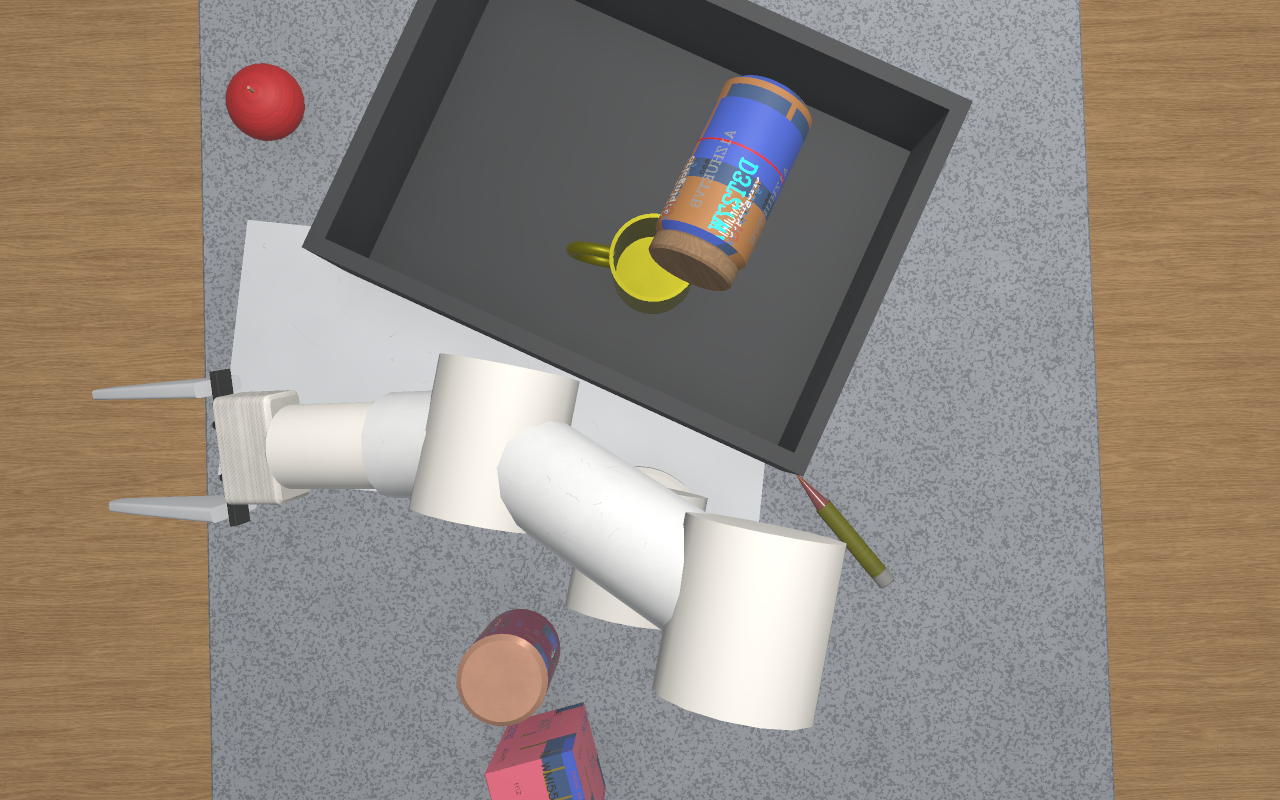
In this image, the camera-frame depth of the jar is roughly 75.9 centimetres.
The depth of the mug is 90.5 centimetres.
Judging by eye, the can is 78.1 centimetres from the camera.
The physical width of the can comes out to 6.3 centimetres.
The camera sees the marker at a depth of 88.9 centimetres.
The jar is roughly 6.9 centimetres across.
